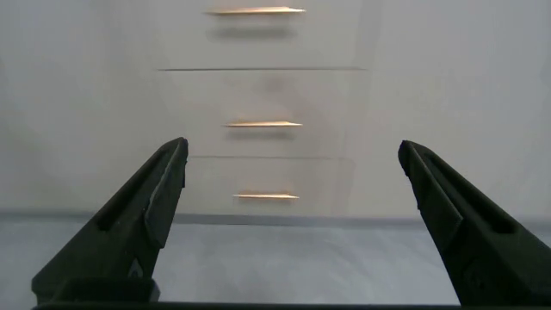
point (528, 88)-to-point (251, 267) depth gap: 25 cm
point (15, 26)-to-point (526, 201) depth gap: 27 cm
point (403, 29)-to-point (382, 92) depth gap: 8 cm
point (110, 29) camera range: 52 cm
point (528, 88)–point (110, 29) distance: 84 cm
